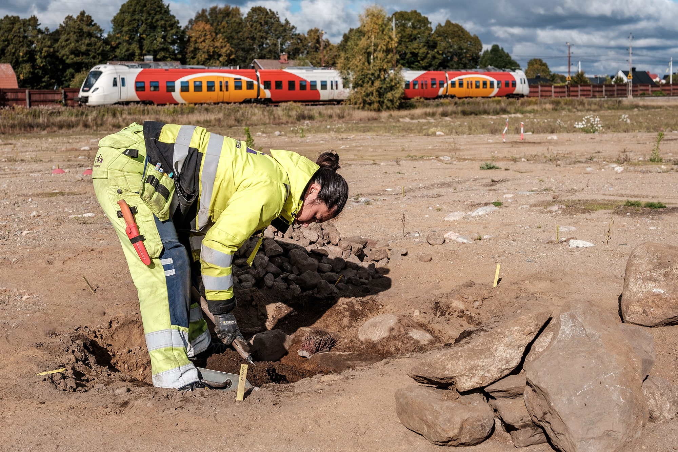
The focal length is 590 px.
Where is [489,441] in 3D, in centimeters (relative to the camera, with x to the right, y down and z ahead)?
(76, 109, 299)

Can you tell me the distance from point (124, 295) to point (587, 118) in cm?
2431

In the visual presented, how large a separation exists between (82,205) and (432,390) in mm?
6869

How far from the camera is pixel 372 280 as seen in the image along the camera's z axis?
19.3ft

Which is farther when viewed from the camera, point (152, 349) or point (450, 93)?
point (450, 93)

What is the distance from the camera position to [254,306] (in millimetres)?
5352

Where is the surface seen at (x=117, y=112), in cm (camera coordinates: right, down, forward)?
(-961, -490, 2552)

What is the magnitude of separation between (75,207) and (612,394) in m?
7.64

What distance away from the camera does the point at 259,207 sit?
325 centimetres

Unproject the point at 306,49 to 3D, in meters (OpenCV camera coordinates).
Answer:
(-4.19, -22.84, 76.19)

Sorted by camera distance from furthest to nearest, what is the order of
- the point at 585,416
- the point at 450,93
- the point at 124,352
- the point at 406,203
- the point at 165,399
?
1. the point at 450,93
2. the point at 406,203
3. the point at 124,352
4. the point at 165,399
5. the point at 585,416

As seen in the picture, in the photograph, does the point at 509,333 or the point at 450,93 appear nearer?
the point at 509,333

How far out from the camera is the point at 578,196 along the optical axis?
8.99 m

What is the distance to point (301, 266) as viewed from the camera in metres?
5.90

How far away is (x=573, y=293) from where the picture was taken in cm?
493

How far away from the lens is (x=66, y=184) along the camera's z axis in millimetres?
10461

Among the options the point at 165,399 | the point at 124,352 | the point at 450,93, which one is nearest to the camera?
the point at 165,399

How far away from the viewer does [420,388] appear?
125 inches

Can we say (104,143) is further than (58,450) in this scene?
Yes

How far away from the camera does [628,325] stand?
11.4 ft

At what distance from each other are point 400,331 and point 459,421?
1675mm

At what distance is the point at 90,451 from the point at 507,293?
355 cm

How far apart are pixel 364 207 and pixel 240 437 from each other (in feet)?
19.4
